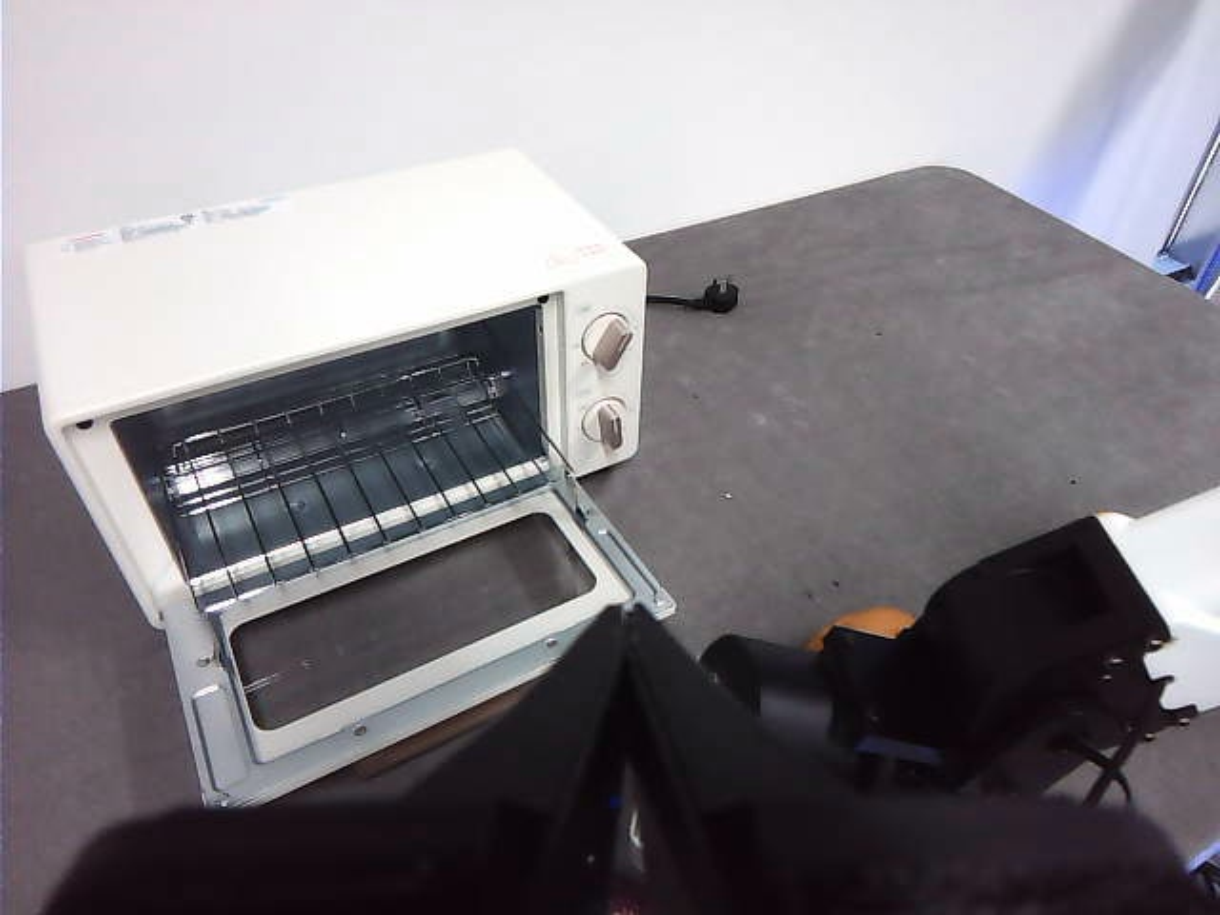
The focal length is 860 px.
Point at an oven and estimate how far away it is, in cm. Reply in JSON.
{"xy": [332, 401], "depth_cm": 69.9}
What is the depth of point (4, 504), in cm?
67.4
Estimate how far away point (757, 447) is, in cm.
75.0
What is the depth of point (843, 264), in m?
0.987
